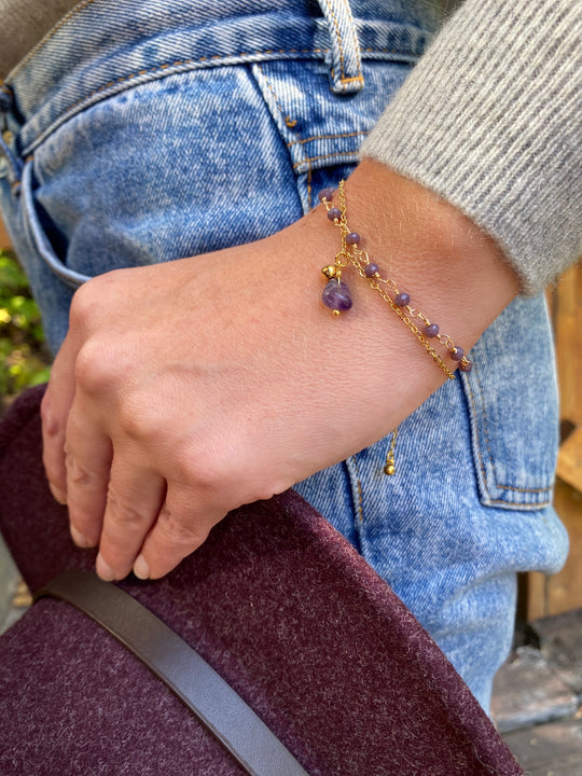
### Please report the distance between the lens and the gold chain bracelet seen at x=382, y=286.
23 cm.

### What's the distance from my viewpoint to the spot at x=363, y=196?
23 cm.

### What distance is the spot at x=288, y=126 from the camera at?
25 cm.

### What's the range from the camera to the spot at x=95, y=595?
27 cm.

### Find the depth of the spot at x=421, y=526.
26 cm.

